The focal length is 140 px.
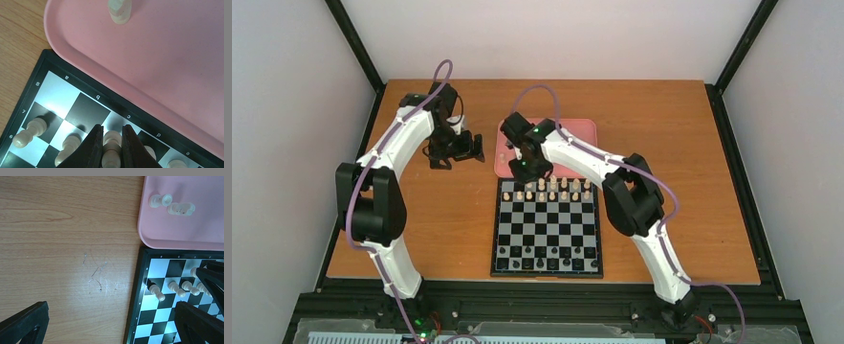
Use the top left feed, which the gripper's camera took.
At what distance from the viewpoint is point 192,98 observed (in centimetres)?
12.6

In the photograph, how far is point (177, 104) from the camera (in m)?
0.128

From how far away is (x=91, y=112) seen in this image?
12.2 cm

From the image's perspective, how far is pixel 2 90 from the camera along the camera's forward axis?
0.143 metres

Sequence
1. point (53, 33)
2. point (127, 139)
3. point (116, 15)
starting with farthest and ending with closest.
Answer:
point (53, 33)
point (116, 15)
point (127, 139)

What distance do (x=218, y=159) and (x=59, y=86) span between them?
0.156m

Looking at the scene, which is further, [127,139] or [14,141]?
[14,141]

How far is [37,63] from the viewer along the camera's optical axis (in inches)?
4.66

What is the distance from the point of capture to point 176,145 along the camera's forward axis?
0.121 metres

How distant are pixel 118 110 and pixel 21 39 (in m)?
0.115

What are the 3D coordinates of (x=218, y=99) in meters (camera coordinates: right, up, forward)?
(0.097, -0.014, 0.124)

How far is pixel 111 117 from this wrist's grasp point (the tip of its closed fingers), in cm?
2.6

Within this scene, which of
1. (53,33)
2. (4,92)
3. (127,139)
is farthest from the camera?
(4,92)

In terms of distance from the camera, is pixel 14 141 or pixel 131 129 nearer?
pixel 131 129

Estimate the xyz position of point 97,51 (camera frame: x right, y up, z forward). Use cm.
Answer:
(-1.4, 2.9, 12.5)

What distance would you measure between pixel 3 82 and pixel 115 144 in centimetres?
13.4

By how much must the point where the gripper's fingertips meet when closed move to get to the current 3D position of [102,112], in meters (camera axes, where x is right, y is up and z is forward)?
(-0.010, 0.009, 0.026)

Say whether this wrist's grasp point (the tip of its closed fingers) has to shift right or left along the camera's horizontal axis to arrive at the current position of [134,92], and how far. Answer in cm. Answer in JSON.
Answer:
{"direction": "right", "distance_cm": 1.9}

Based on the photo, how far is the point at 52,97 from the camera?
0.122 meters

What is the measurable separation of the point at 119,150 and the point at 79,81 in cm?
6.3

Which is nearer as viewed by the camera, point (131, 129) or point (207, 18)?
point (131, 129)

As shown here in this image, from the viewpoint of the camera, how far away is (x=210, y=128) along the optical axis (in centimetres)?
13.0

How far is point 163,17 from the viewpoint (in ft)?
0.377

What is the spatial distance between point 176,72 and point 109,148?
0.087 meters

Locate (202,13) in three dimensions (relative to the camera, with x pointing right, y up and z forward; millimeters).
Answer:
(74, 58, 112)

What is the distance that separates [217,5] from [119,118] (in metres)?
0.123

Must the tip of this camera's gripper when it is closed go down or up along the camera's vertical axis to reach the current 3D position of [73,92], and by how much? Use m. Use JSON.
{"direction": "up", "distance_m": 0.026}
